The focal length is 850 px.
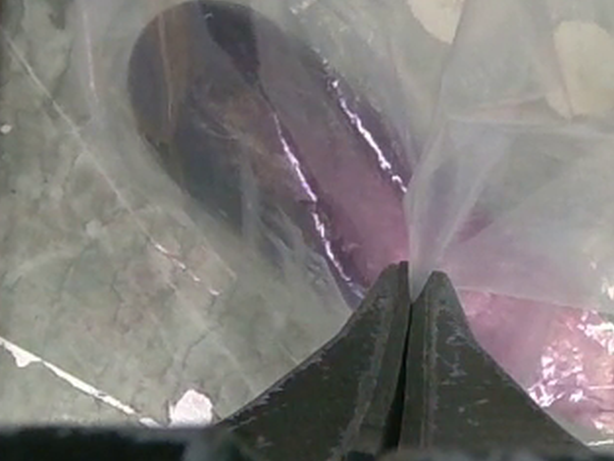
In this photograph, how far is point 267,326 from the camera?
0.720ft

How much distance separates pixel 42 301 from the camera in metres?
0.22

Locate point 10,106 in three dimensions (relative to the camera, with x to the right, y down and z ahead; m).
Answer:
(-0.071, -0.031, 0.221)

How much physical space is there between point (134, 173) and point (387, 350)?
0.13m

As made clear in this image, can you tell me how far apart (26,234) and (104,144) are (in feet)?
0.09

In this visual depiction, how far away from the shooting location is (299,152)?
0.21 meters

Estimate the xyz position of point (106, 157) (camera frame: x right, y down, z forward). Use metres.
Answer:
(-0.048, -0.018, 0.222)

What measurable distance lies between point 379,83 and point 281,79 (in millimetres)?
25

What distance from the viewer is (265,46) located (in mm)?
217

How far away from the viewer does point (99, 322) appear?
216 mm

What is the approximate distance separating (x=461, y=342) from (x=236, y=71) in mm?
131

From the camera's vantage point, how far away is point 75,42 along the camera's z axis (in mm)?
225

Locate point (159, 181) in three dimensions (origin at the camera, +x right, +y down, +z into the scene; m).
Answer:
(-0.036, -0.013, 0.222)

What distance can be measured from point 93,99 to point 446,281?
4.89 inches

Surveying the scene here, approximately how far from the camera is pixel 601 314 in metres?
0.21

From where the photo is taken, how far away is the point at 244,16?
0.22m

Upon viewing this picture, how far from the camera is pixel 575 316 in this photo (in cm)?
20.8

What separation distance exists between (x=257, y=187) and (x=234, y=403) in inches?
2.10
